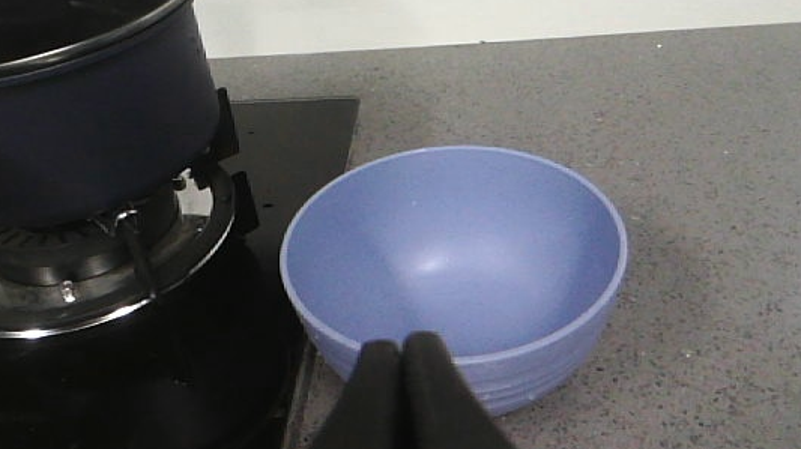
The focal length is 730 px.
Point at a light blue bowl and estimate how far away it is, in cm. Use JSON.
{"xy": [490, 248], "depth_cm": 40.0}
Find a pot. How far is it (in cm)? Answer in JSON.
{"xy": [65, 87], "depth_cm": 33.4}
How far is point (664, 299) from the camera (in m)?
0.383
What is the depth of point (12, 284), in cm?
41.4
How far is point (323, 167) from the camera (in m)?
0.516
